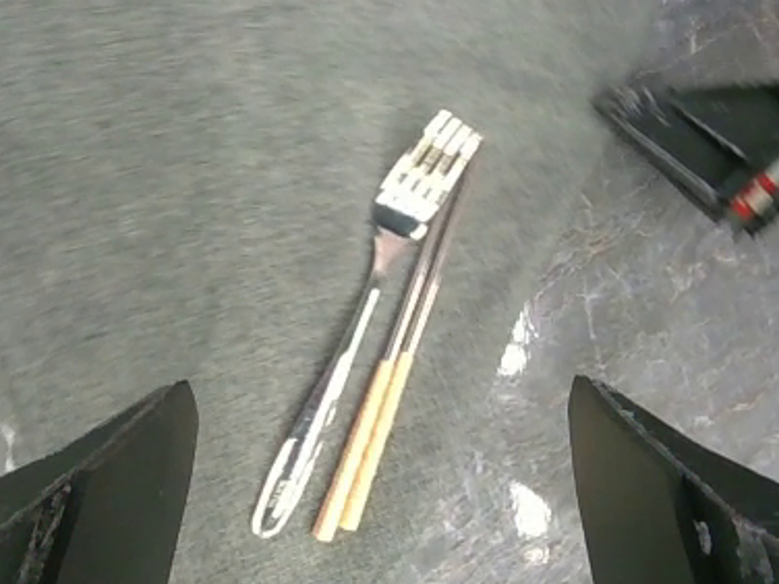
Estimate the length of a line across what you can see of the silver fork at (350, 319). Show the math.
True span ≈ 19.8 cm
Edge pixels: (252, 516), (453, 116)
Span in the image = √((453 − 252)² + (516 − 116)²) = 448 px
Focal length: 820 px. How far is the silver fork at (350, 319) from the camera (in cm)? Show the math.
Depth = focal length × true span ÷ span in the image = 820 × 19.8 ÷ 448 = 36.2 cm
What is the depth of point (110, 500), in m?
0.106
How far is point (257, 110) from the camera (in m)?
0.333
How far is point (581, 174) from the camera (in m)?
0.411
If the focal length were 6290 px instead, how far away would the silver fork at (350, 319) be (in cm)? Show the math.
Depth = focal length × true span ÷ span in the image = 6290 × 19.8 ÷ 448 = 278.0 cm
